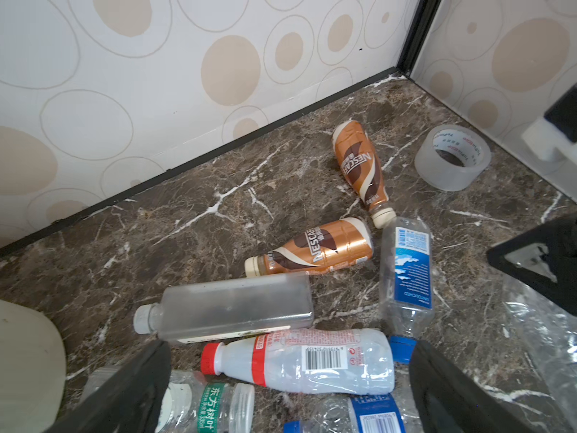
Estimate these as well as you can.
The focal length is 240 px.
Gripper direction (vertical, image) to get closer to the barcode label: down.
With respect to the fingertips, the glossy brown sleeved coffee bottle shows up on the right side of the frame.
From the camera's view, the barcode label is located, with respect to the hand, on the right.
